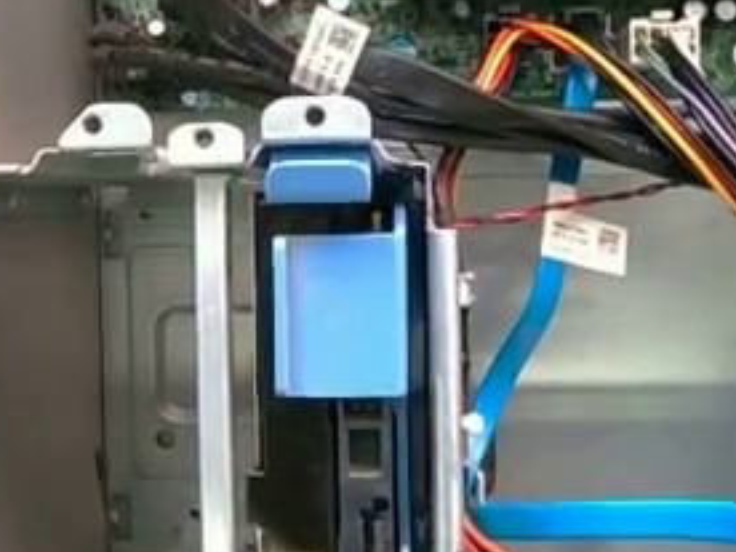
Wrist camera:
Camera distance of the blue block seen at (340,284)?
Roughly 169 millimetres

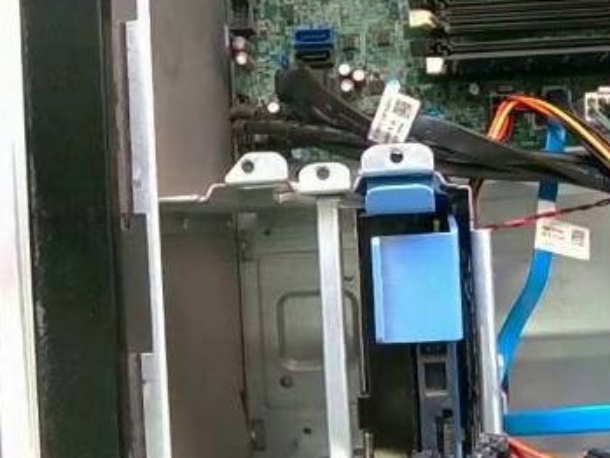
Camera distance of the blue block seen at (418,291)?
Roughly 167 millimetres

